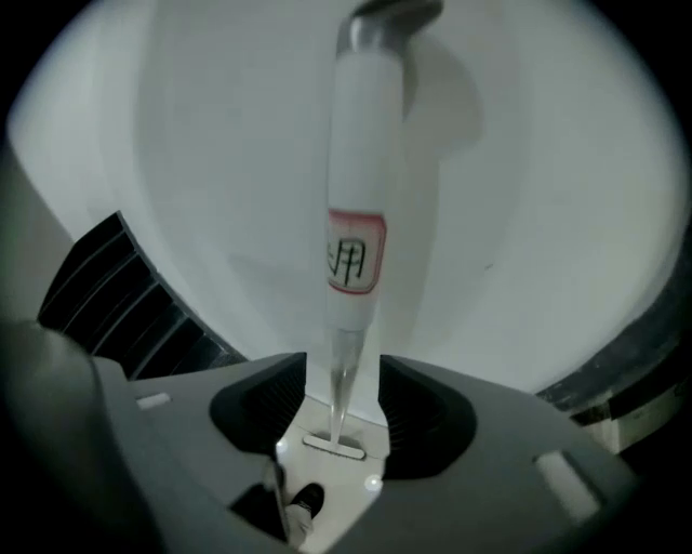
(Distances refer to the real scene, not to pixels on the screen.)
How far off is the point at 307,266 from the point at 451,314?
95 millimetres

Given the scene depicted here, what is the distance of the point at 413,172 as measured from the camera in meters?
0.06

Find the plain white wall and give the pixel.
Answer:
(185, 163)

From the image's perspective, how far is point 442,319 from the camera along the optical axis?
0.299 ft

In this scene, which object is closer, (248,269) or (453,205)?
(453,205)

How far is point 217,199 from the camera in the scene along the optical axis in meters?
0.10

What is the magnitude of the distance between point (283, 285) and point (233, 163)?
0.09 meters

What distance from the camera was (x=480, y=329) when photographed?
0.09 metres

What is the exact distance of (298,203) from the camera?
85 mm

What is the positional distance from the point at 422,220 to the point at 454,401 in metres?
0.07

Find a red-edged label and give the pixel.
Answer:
(356,256)

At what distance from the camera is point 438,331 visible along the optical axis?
0.317 ft

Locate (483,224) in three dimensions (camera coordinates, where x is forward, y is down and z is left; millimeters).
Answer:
(60, -23, -63)

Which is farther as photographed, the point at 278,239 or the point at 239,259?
the point at 239,259

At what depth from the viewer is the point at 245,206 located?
96 millimetres

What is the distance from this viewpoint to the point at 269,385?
6.0 centimetres

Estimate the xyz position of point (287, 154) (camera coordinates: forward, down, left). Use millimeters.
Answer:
(73, -65, 32)

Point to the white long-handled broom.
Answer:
[356,185]

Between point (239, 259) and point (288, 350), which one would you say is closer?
point (239, 259)

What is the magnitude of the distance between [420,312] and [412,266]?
32mm
